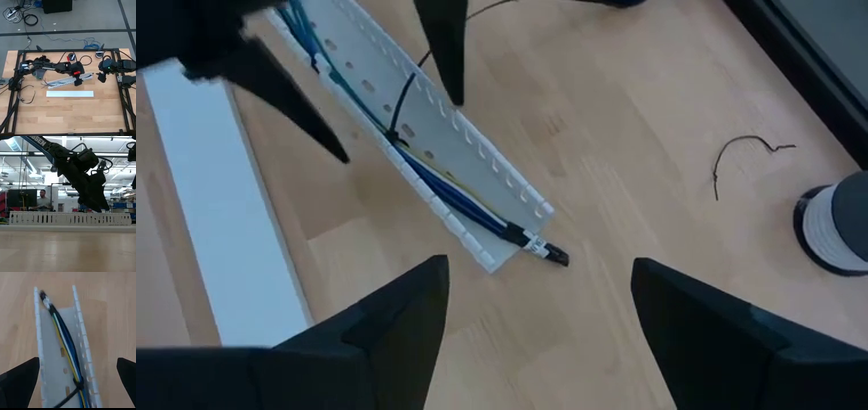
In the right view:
Query: Distance between end-effector fingertips and the white spool at (831, 228)?
[A] 4.7 inches [B] 9.5 inches
Result: [B]
Query: I need the approach-axis distance from the fingertips to the thin black scrap at (748, 136).
[A] 0.9 inches [B] 3.7 inches [C] 7.6 inches [D] 1.8 inches
Result: [C]
Query: left/right + up/down from the gripper's centerline to the thin black scrap at (748, 136)
[A] 7.0 inches to the right / 0.2 inches up [B] 7.0 inches to the left / 0.2 inches up
Result: [A]
